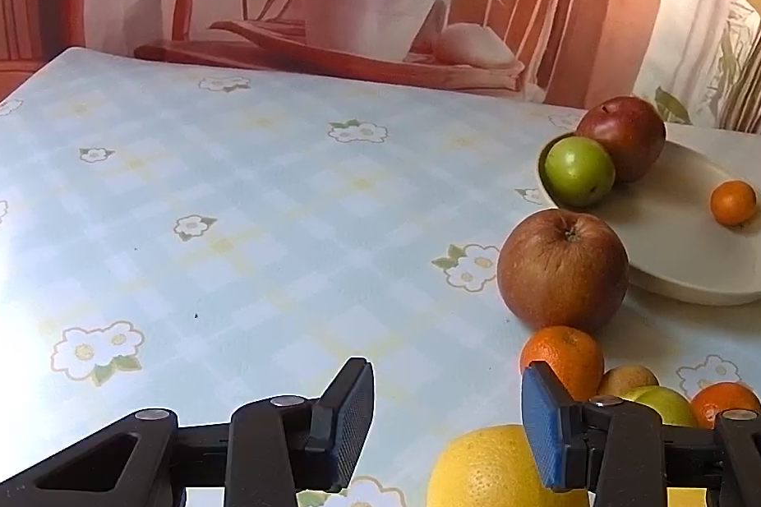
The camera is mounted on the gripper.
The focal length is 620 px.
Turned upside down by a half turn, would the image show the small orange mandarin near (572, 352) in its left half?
yes
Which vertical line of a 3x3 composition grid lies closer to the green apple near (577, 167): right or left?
right
